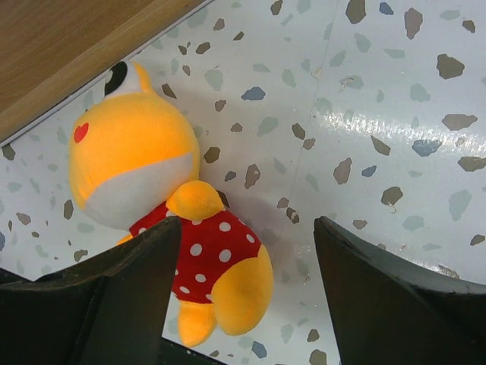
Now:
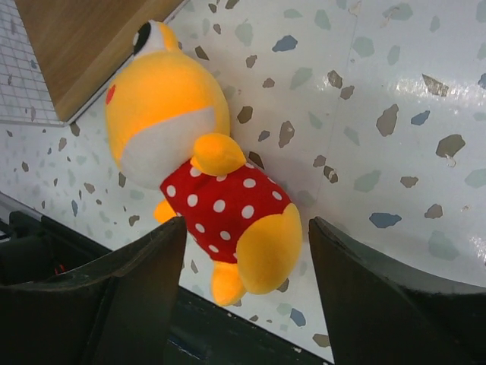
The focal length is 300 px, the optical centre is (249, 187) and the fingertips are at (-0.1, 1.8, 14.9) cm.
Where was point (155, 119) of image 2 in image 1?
[135, 164]
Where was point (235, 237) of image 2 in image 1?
[211, 280]
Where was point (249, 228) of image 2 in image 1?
[227, 271]
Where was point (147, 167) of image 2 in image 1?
[120, 210]
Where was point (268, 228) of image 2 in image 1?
[245, 271]
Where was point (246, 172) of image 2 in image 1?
[221, 216]
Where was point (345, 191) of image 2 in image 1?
[305, 230]
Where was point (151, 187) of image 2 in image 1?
[117, 227]
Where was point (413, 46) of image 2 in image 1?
[363, 112]
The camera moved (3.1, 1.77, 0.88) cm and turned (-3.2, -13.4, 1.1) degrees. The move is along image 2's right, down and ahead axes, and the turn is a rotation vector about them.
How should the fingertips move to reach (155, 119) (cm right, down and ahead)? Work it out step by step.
Same point in image 1: (135, 164)
Lens distortion: small
Without the rotation = (135, 164) rotated by (3.2, 13.4, -1.1) degrees = (209, 150)
Disparity in x = 209 - 155 = 54 px
Pixels from centre = 209 - 249 = -40 px
Depth = (focal length * move right - pixels from centre * move ahead) / disparity = (300 * 3.1 - (-40) * 0.88) / 54 = (930 - (-35.2)) / 54 = 965.2 / 54 = 17.9 cm
Right of the camera = (x - centre x) * depth / focal length = (155 - 249) * 17.9 / 300 = -5.6 cm
Down from the camera = (y - centre y) * depth / focal length = (119 - 187) * 17.9 / 300 = -4.1 cm
From the fingertips = (right, down, depth) - fingertips = (-5.6, -4.1, 17.9) - (-0.1, 1.8, 14.9) = (-5.5, -5.9, 3.0) cm
Between the fingers? no
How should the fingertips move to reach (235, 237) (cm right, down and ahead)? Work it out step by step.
Same point in image 1: (211, 280)
Lens distortion: small
Without the rotation = (211, 280) rotated by (3.2, 13.4, -1.1) degrees = (283, 262)
Disparity in x = 283 - 235 = 48 px
Pixels from centre = 283 - 249 = 34 px
Depth = (focal length * move right - pixels from centre * move ahead) / disparity = (300 * 3.1 - 34 * 0.88) / 48 = (930 - 29.92) / 48 = 900.08 / 48 = 18.8 cm
Right of the camera = (x - centre x) * depth / focal length = (235 - 249) * 18.8 / 300 = -0.9 cm
Down from the camera = (y - centre y) * depth / focal length = (237 - 187) * 18.8 / 300 = 3.1 cm
From the fingertips = (right, down, depth) - fingertips = (-0.9, 3.1, 18.8) - (-0.1, 1.8, 14.9) = (-0.8, 1.3, 3.9) cm
Between the fingers? no
